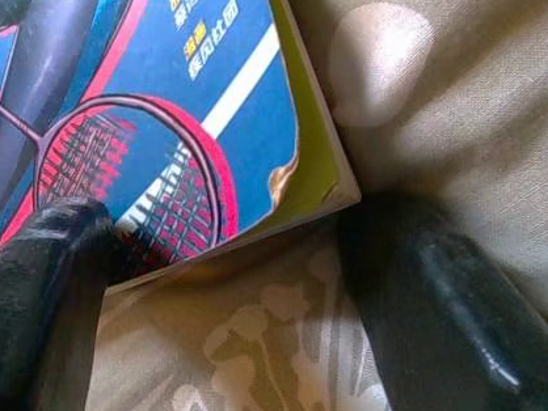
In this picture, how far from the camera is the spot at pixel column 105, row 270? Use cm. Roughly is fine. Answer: Roughly 9 centimetres from the viewpoint.
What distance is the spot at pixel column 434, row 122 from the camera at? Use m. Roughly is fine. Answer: That's 0.08 metres.
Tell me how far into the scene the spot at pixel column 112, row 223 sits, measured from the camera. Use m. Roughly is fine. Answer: About 0.10 metres.
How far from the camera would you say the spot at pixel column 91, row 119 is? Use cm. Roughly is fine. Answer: Around 10 centimetres.
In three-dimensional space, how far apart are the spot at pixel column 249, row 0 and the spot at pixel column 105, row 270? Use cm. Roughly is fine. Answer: Estimated: 5 centimetres.
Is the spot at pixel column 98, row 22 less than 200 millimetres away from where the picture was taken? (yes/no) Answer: Yes.
